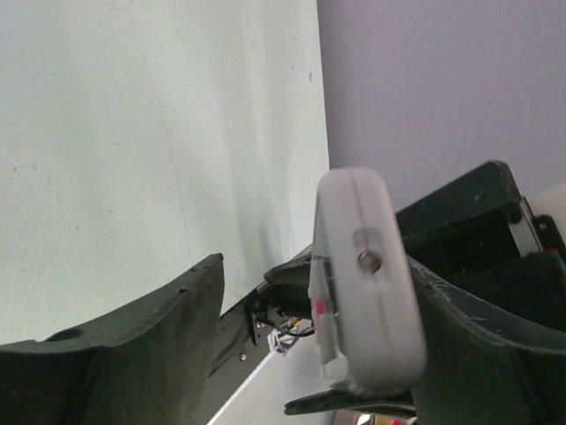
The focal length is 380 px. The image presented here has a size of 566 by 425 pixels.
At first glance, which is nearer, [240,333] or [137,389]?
[137,389]

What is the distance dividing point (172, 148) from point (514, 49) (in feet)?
1.99

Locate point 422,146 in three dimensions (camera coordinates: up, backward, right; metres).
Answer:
(0.136, -0.764, 0.288)

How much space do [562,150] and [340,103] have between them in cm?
43.7

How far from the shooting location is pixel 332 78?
32.25 inches

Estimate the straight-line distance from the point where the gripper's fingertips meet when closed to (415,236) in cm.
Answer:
5.9

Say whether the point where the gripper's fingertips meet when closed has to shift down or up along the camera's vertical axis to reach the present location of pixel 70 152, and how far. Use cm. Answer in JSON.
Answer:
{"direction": "up", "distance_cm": 7.0}

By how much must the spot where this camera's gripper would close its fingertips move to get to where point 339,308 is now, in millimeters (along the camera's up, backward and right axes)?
(-2, 65, 2)

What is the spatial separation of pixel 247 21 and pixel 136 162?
283 mm

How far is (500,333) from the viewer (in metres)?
0.07

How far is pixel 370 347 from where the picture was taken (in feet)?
0.26

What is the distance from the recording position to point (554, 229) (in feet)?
0.51

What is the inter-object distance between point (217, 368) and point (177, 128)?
311 mm

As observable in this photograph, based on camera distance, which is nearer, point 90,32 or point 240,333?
point 90,32

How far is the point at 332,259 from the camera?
8.9cm

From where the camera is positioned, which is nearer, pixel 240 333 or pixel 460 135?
pixel 240 333

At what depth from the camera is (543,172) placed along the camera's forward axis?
0.67 meters

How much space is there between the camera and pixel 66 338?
0.239ft

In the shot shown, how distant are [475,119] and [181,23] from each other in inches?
21.66

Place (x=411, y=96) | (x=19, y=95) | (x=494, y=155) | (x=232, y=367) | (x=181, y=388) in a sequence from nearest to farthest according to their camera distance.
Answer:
(x=181, y=388) → (x=19, y=95) → (x=232, y=367) → (x=494, y=155) → (x=411, y=96)

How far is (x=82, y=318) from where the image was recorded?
35.5cm

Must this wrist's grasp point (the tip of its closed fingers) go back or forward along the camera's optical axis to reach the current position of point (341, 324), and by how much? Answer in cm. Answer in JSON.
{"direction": "back", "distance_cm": 6.6}

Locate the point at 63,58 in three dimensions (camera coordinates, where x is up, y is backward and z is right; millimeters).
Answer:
(128, -330, -182)

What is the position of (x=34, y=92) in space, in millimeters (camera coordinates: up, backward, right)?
(94, -313, -195)

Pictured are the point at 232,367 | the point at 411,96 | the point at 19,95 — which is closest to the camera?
the point at 19,95

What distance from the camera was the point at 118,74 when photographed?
375mm

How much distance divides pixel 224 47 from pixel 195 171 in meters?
0.17
